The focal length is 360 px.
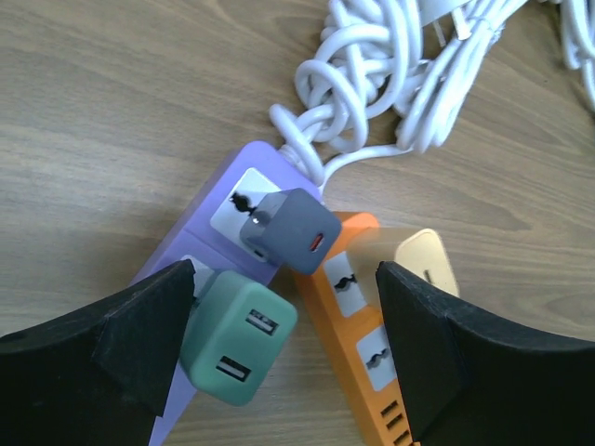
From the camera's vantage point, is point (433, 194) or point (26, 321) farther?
point (433, 194)

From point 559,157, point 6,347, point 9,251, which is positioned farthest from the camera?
point 559,157

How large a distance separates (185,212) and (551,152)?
1.026 ft

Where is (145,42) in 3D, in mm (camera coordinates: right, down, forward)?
(-77, -93, 179)

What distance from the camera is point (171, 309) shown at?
0.125m

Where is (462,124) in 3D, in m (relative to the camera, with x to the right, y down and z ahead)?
(0.121, -0.078, 0.269)

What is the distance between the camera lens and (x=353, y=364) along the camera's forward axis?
0.196m

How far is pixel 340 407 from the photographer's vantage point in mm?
231

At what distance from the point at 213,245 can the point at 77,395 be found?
88 millimetres

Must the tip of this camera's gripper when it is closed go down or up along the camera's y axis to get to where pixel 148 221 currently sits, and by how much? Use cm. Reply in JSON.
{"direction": "up", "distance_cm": 2.0}

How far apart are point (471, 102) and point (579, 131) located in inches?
5.47

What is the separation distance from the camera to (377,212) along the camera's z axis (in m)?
0.239

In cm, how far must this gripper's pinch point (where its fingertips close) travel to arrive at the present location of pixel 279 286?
6.4

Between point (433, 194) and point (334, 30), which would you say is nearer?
point (334, 30)

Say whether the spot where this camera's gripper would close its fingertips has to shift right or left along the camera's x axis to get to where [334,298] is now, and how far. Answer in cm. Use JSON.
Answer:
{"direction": "right", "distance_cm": 2.3}

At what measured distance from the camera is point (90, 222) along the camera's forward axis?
6.75 inches

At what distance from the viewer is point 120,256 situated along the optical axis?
0.177m

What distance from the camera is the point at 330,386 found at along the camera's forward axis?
0.227 m

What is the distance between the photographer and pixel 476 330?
0.076 m

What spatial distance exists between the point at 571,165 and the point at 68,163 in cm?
38.7

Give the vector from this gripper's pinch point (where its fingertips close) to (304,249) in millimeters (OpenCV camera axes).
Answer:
(8, -8, -3)

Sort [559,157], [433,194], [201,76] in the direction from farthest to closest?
[559,157] > [433,194] > [201,76]

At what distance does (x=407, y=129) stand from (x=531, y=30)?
0.192 meters

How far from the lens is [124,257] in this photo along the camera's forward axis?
0.583ft

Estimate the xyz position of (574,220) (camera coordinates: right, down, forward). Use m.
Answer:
(0.250, -0.007, 0.328)

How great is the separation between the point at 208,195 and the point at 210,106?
0.209 feet

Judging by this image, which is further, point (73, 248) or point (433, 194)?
point (433, 194)
